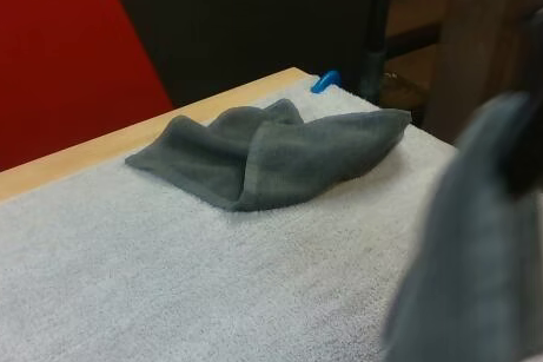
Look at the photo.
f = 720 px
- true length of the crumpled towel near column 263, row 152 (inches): 10.0
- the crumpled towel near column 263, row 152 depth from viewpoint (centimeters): 67.9
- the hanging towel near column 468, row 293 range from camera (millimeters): 299
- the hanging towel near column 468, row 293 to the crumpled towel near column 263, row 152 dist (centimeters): 40.3
